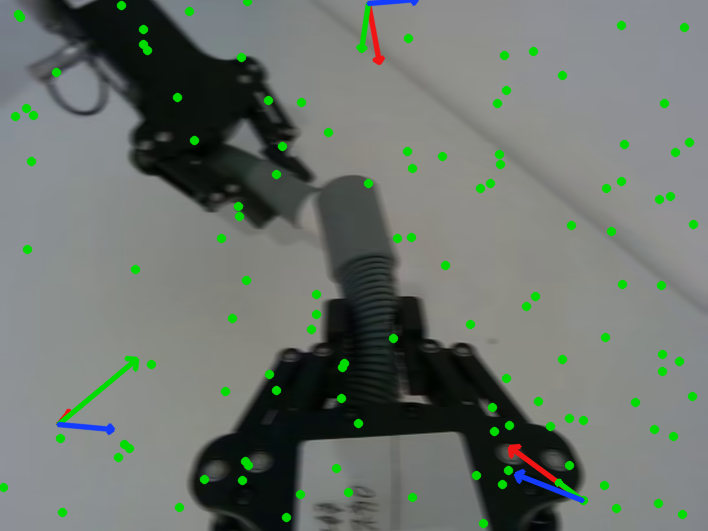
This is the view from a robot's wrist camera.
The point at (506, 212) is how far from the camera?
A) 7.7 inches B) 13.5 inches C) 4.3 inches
B
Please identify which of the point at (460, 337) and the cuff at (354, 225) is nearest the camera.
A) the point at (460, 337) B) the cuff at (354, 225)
B
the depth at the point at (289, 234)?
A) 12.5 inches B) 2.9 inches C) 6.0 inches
A
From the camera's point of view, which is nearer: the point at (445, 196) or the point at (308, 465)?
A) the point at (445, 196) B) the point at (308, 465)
B
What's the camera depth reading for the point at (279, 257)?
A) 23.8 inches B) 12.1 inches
B
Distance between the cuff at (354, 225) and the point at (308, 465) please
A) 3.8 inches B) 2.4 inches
A
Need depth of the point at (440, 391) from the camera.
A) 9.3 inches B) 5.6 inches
B
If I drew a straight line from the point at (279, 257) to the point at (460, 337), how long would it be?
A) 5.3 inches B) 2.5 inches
A
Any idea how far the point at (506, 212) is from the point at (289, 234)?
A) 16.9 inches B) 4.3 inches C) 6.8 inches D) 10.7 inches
C
